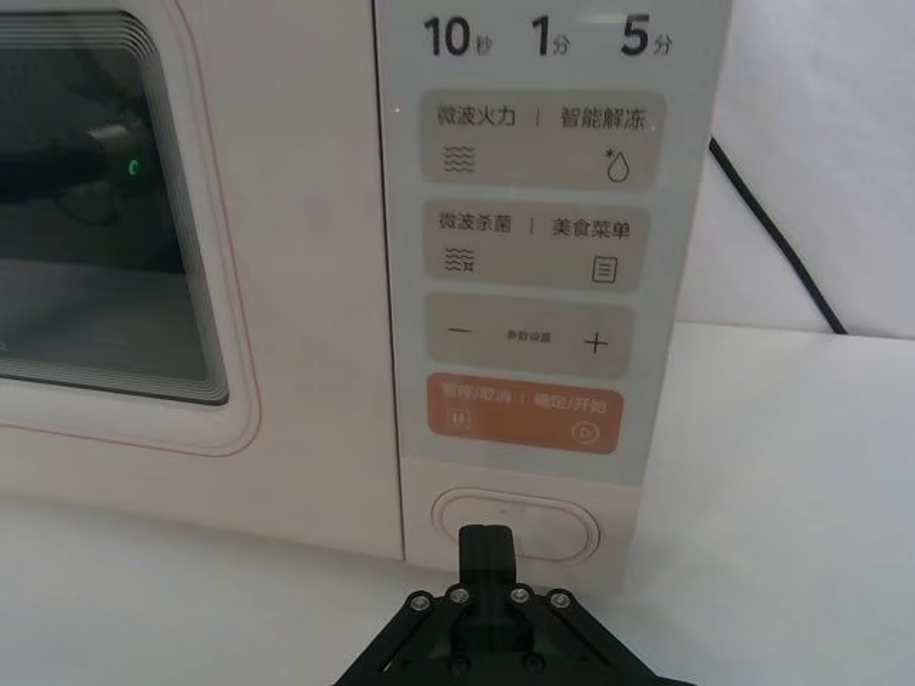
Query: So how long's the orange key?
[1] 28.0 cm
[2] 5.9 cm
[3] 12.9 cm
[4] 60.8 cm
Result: 2
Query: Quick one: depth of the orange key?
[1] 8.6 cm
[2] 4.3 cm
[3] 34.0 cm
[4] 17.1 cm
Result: 4
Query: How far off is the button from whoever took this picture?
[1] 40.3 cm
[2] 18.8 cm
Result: 2
